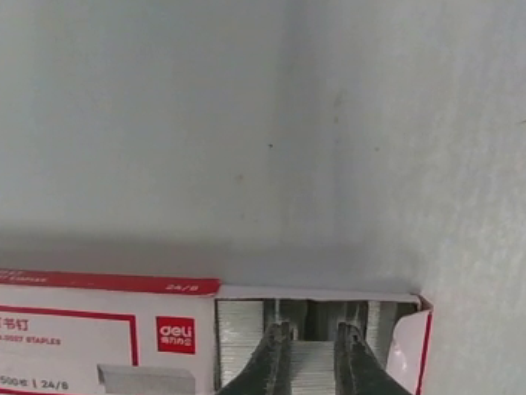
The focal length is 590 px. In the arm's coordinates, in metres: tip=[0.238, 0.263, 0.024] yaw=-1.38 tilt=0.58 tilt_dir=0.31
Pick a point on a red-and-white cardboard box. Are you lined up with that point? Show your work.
Red-and-white cardboard box: pixel (100, 346)
Where the gripper would land: (316, 337)
Gap right in the picture ≈ -0.053 m
Gap up in the picture ≈ 0.000 m
Picture right, in the arm's axes = (cos(yaw), sin(yaw)) = (cos(-1.38), sin(-1.38)) = (0.190, -0.982)
Picture up, in the arm's axes = (-sin(yaw), cos(yaw)) = (0.982, 0.190)
Move = gap right * picture right + gap up * picture up = -0.053 * (0.190, -0.982) + 0.000 * (0.982, 0.190) = (-0.010, 0.052) m
New position = tip + move = (0.238, 0.263) + (-0.010, 0.052) = (0.228, 0.315) m
Distance to move = sqrt((-0.010)^2 + 0.052^2) = 0.053 m
Lined up (within 0.02 m)? 0.053 >= 0.02, so no
